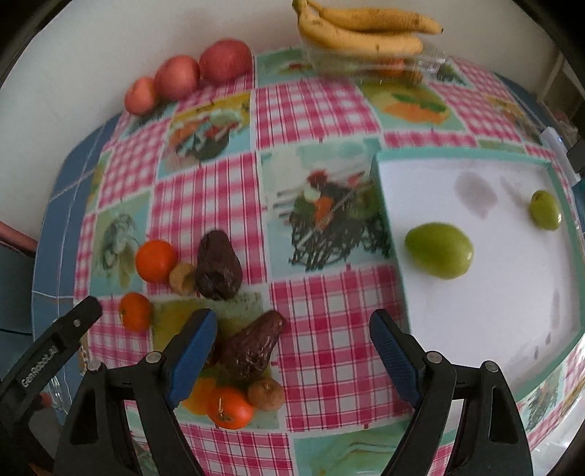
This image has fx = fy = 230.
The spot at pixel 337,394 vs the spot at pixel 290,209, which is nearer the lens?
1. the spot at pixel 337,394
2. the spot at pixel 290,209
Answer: 1.
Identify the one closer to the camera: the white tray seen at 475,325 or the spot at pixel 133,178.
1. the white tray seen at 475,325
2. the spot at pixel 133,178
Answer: 1.
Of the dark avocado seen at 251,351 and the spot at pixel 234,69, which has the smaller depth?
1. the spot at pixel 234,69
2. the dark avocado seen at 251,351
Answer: 2.
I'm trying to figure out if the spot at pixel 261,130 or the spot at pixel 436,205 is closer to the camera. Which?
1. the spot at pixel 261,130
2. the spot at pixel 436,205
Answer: 2.
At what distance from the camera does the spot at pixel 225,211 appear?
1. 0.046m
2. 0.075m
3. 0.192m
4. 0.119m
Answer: 3.
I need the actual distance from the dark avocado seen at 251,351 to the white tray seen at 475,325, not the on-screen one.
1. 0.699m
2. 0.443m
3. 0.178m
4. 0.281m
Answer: 3.
